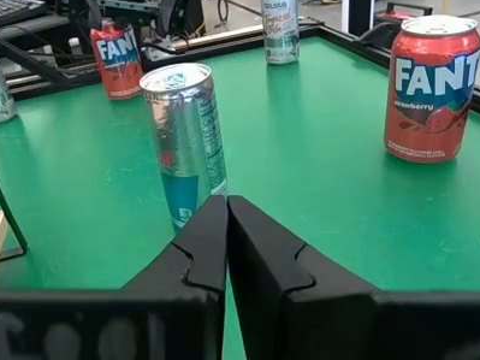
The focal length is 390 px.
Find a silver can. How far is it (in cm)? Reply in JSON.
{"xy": [178, 87], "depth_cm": 26.8}
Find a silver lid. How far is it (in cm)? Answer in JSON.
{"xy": [432, 24], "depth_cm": 33.2}
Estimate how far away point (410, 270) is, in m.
0.26
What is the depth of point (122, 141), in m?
0.51
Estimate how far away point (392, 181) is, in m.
0.35
